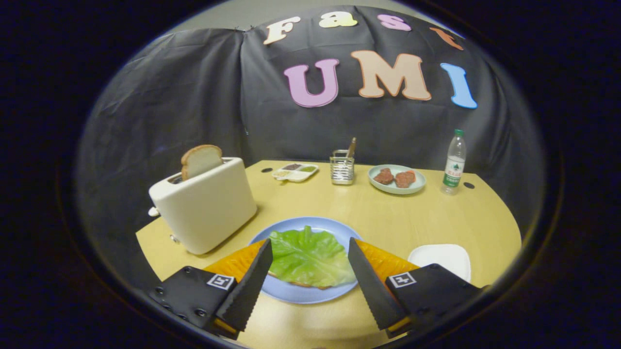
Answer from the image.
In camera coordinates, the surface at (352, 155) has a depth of 53.4 centimetres.
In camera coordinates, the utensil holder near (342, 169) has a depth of 55.5 centimetres.
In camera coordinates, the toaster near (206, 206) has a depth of 25.4 centimetres.
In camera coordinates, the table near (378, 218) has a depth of 35.9 centimetres.
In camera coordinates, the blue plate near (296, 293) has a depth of 18.0 centimetres.
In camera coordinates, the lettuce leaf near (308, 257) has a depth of 23.7 centimetres.
